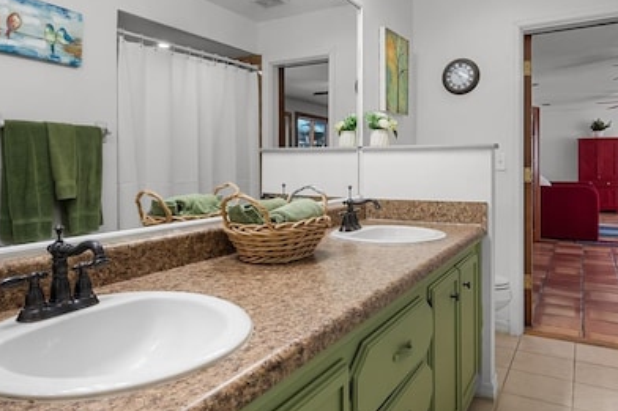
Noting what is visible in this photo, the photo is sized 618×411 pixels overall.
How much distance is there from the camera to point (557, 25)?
297 cm

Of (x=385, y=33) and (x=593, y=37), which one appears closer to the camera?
(x=385, y=33)

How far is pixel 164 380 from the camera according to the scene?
0.60 m

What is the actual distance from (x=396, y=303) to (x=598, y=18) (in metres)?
2.67

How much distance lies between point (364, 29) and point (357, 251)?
1499mm

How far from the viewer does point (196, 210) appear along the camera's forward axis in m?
1.44

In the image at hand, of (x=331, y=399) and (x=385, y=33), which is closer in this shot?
(x=331, y=399)

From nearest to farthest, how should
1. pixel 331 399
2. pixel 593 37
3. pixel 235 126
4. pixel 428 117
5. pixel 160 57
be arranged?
pixel 331 399 → pixel 160 57 → pixel 235 126 → pixel 428 117 → pixel 593 37

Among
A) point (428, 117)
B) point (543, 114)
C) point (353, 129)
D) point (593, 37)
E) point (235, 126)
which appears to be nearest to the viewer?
point (235, 126)

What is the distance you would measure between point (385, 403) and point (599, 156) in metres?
10.3

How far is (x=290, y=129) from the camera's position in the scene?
2.01m

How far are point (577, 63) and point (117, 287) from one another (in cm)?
634

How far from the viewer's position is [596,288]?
4059 mm

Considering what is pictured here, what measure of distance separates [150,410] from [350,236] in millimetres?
1374

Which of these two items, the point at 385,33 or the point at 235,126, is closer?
the point at 235,126

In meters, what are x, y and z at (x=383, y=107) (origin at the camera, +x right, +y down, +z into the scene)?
(0.45, -0.59, 2.76)

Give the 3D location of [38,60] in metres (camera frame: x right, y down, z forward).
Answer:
(-0.59, -0.32, 0.96)

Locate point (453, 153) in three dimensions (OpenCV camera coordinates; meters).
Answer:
(0.69, -0.26, 2.26)

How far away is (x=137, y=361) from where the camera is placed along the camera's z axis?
2.90 feet

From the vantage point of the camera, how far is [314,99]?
7.09 feet

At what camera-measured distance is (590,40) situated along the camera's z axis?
187 inches

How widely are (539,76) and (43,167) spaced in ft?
22.7

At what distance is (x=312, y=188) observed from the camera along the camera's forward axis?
203 centimetres
